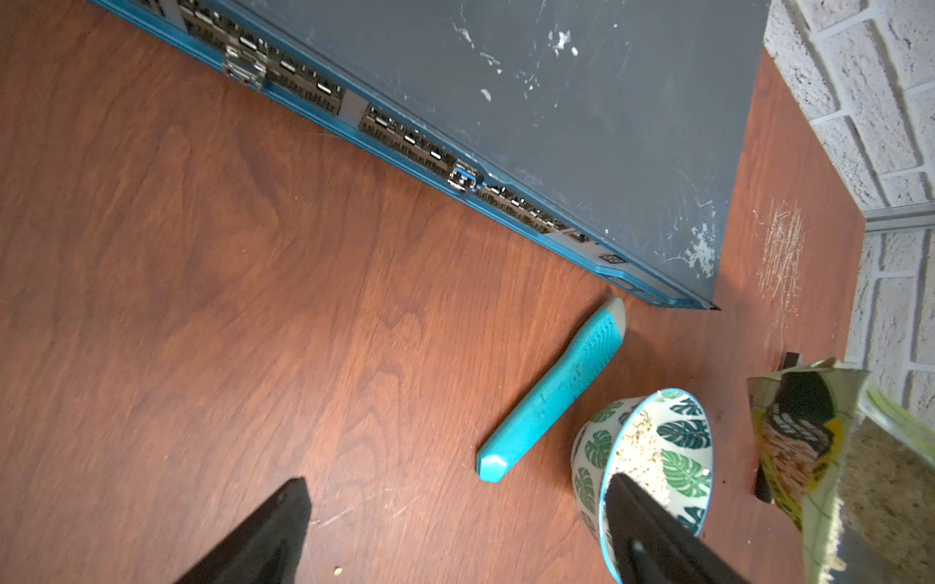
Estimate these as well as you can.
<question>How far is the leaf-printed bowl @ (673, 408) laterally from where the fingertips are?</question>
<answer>right 0.154 m</answer>
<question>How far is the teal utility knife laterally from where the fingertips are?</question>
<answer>right 0.060 m</answer>
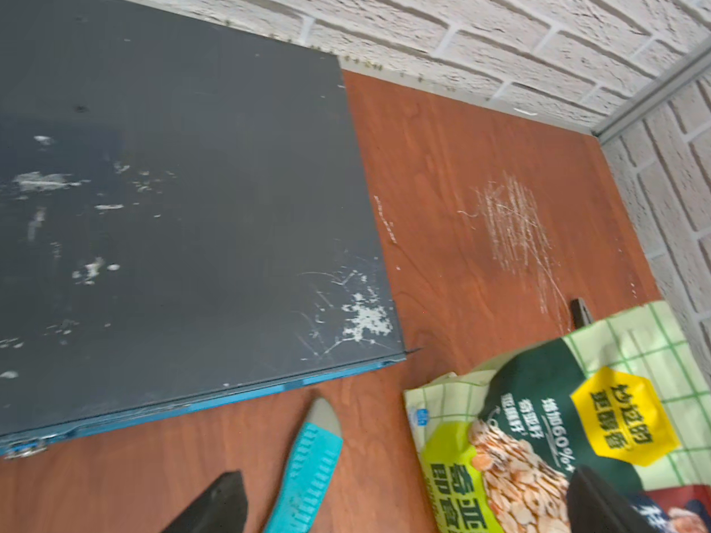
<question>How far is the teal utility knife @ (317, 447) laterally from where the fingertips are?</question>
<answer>left 0.066 m</answer>
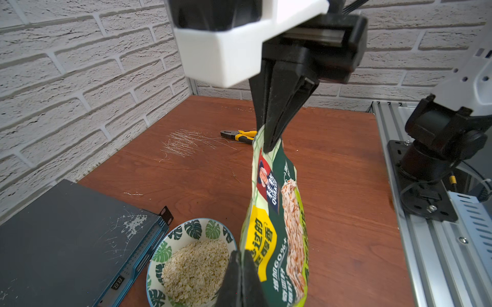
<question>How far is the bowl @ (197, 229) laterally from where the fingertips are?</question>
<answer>left 0.074 m</answer>
